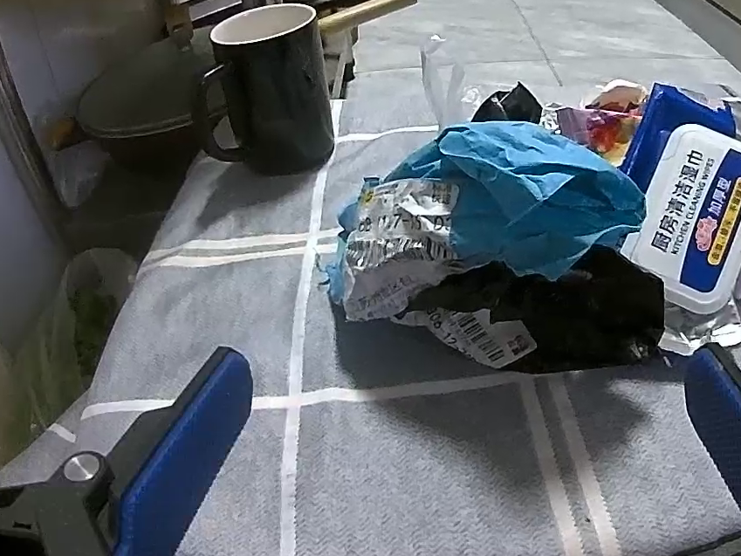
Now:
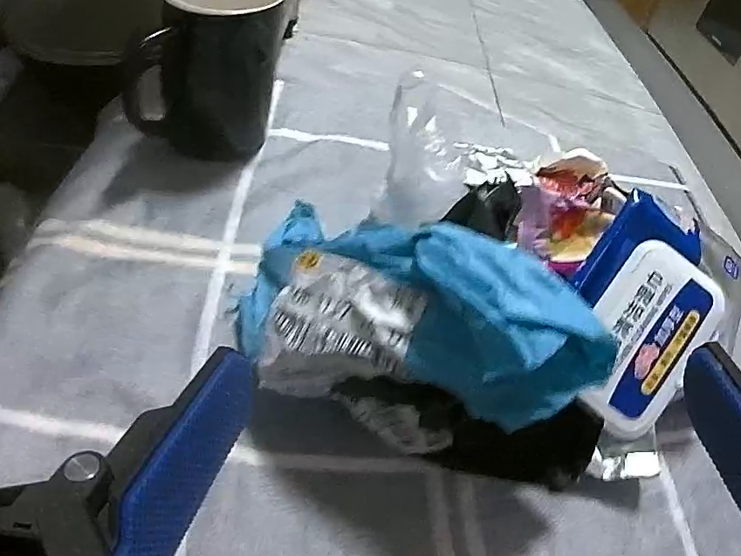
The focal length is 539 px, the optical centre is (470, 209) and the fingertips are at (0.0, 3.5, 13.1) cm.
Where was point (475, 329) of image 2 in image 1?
[490, 185]
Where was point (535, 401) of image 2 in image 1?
[567, 246]
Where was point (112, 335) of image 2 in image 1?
[221, 324]
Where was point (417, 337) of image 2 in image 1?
[456, 219]
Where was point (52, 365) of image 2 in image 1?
[169, 359]
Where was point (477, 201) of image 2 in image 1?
[493, 107]
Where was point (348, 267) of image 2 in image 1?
[394, 187]
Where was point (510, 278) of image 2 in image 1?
[515, 142]
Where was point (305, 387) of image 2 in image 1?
[384, 308]
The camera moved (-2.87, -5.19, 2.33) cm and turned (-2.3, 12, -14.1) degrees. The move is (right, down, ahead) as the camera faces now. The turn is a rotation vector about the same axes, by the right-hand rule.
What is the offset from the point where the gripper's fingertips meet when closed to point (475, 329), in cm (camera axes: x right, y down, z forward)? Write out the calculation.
In image 1: (490, 185)
Lens distortion: small
With the camera's turn undone = (490, 185) rotated by (2.3, -12, 14.1) degrees = (385, 155)
Shift in y = 155 - 329 = -174 px
Pixels from centre = 155 - 209 = -54 px
Depth = (focal length * move down - pixels from centre * move ahead) / shift = (539 * (-5.19) - (-54) * 2.33) / (-174) = (-2797.41 - (-125.82)) / (-174) = -2671.59 / (-174) = 15.4 cm
Right of the camera = (x - centre x) * depth / focal length = (475 - 470) * 15.4 / 539 = 0.1 cm
Down from the camera = (y - centre y) * depth / focal length = (329 - 209) * 15.4 / 539 = 3.4 cm
Offset = (right, down, depth) - fingertips = (0.1, 3.4, 15.4) - (0.0, 3.5, 13.1) = (0.1, -0.1, 2.3) cm
Would the fingertips close on that exact spot? no
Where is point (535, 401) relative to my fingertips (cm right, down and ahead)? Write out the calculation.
In image 1: (567, 246)
Lens distortion: small
With the camera's turn undone = (567, 246) rotated by (2.3, -12, 14.1) degrees = (445, 232)
Shift in y = 232 - 401 = -169 px
Pixels from centre = 232 - 209 = 23 px
Depth = (focal length * move down - pixels from centre * move ahead) / shift = (539 * (-5.19) - 23 * 2.33) / (-169) = (-2797.41 - 53.59) / (-169) = -2851 / (-169) = 16.9 cm
Right of the camera ~ 2.2 cm
Down from the camera ~ 6.3 cm
Offset = (right, down, depth) - fingertips = (2.2, 6.3, 16.9) - (0.0, 3.5, 13.1) = (2.2, 2.8, 3.8) cm
Would the fingertips close on that exact spot? no
